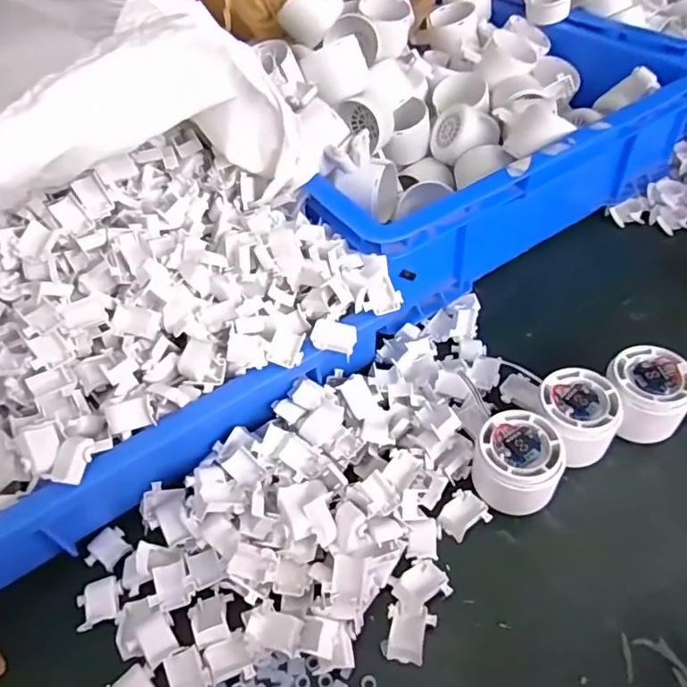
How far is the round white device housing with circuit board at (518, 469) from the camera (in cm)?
39.3
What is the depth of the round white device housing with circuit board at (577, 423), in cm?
41.4
